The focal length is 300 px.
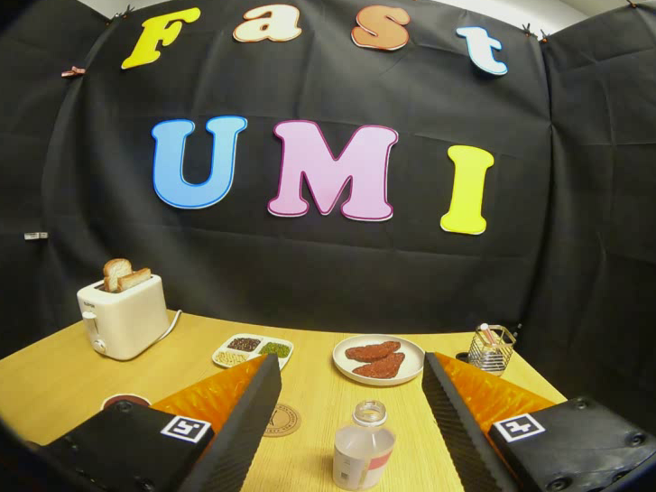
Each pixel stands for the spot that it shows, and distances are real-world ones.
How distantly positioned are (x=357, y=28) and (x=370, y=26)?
4.7cm

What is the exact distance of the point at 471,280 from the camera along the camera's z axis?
2.760 feet

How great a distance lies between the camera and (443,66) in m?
0.747

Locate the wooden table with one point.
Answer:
(305, 487)

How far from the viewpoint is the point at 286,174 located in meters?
0.786

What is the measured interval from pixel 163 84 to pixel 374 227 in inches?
35.21

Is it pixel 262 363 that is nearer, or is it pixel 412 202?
pixel 262 363

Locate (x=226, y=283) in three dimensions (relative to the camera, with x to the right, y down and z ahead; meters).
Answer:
(-0.301, 0.125, 0.828)

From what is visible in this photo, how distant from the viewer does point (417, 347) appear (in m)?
0.597

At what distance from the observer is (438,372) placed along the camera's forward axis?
0.117m

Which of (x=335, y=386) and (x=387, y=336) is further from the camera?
(x=387, y=336)

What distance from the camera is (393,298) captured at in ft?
2.765

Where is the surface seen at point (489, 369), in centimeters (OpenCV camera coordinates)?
(32.1, 29.6, 49.0)

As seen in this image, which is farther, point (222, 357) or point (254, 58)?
point (254, 58)

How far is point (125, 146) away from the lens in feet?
2.497

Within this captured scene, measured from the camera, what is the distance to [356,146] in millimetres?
779

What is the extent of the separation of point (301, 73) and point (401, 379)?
3.090ft

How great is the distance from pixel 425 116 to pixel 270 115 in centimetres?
45.9
